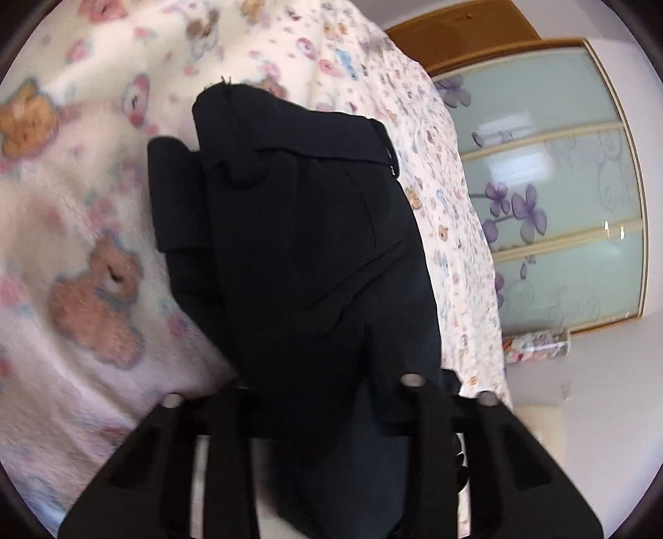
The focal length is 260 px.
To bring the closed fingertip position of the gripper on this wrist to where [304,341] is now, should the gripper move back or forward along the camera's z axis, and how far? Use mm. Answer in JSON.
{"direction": "back", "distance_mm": 35}

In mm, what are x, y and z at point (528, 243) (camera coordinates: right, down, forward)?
(1613, -224, 1620)

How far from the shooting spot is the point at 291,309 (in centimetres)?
9.4

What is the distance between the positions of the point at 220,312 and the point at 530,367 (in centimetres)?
242.1

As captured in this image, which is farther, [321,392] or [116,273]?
[321,392]

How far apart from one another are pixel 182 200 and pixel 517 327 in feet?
8.494

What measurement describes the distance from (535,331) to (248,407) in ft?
8.608

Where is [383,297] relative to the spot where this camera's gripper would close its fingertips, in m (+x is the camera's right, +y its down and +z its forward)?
(0.030, -0.020, 0.010)

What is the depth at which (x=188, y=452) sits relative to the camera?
5.5 centimetres

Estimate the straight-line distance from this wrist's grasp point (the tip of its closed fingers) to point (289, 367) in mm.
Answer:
43

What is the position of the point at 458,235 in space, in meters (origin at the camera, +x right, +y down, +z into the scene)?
(0.294, -0.081, 0.533)

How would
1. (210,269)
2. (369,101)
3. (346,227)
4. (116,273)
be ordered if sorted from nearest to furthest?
(116,273) < (210,269) < (346,227) < (369,101)

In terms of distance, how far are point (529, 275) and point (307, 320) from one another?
2325mm

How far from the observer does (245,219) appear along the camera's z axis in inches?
3.34

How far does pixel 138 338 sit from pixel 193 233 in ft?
0.126

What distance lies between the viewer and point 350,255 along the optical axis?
0.123 meters

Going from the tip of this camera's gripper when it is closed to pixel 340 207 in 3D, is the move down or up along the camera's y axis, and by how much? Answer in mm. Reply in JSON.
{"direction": "up", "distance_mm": 65}

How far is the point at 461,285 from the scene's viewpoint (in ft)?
1.403

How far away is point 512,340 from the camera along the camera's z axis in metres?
1.728

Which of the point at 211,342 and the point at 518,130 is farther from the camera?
the point at 518,130

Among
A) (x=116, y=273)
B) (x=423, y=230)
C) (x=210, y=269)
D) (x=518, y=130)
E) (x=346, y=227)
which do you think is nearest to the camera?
(x=116, y=273)

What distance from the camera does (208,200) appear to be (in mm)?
80

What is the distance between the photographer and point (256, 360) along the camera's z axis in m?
0.086

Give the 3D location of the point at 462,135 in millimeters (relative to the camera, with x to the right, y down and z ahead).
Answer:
(1038, -1068, 1621)

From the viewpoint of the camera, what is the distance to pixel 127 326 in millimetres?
56

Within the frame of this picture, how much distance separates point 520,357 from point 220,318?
7.829 ft

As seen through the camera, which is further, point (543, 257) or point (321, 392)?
point (543, 257)
